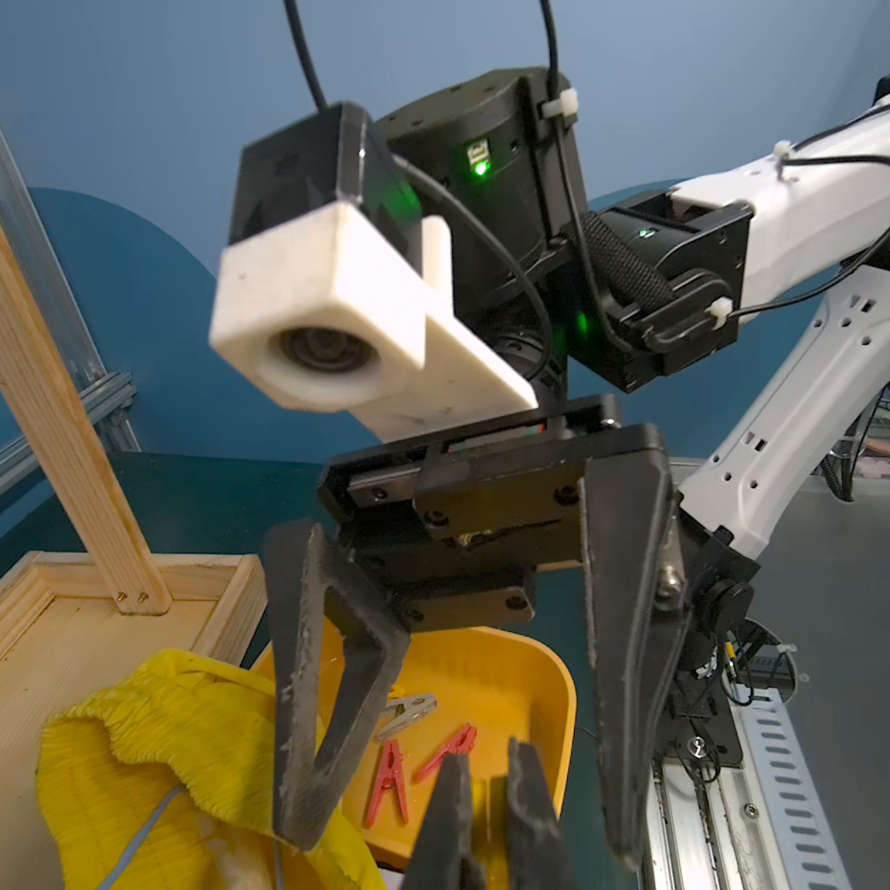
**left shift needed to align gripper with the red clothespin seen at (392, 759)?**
yes

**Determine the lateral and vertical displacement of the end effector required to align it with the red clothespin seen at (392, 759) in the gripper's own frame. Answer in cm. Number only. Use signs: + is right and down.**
[-6.9, 27.8]

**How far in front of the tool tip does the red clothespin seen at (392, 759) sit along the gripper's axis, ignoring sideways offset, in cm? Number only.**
19.8

